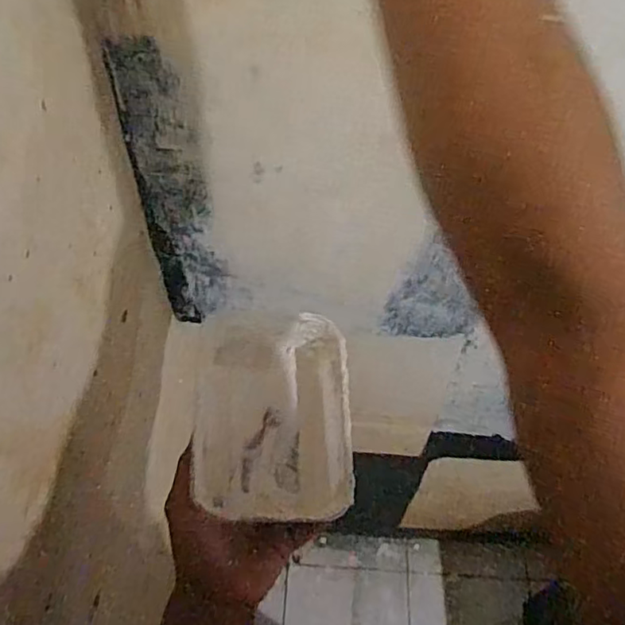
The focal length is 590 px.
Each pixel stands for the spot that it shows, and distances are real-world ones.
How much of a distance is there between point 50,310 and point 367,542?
120.3 cm

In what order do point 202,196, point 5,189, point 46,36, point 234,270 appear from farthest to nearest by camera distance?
1. point 234,270
2. point 202,196
3. point 46,36
4. point 5,189

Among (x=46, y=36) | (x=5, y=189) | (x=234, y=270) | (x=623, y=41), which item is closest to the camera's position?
(x=5, y=189)

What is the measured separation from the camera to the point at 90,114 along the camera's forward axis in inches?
18.55

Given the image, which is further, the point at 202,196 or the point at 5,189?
the point at 202,196

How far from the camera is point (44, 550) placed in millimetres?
434

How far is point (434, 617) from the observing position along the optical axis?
1366 millimetres

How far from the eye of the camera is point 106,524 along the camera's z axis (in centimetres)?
53.0

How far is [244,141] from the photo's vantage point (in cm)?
55.5

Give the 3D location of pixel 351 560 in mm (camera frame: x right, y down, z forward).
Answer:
(95, 597, 1420)

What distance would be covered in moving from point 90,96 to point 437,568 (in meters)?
1.318

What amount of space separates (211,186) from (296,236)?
0.111 metres

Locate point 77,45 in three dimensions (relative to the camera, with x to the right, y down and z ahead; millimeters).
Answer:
(-175, -199, 439)

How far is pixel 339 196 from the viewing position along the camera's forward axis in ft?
1.971

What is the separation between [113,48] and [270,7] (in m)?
0.134

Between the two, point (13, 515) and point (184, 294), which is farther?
point (184, 294)

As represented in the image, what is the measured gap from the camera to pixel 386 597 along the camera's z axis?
1.382 metres

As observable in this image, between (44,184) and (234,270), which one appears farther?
(234,270)

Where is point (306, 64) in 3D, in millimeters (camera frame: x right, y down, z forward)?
(-5, -208, 494)

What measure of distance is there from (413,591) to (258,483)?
1.103 meters

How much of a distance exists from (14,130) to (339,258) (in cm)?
38.5

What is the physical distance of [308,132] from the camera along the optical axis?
547 mm

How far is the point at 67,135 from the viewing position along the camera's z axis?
1.440 feet
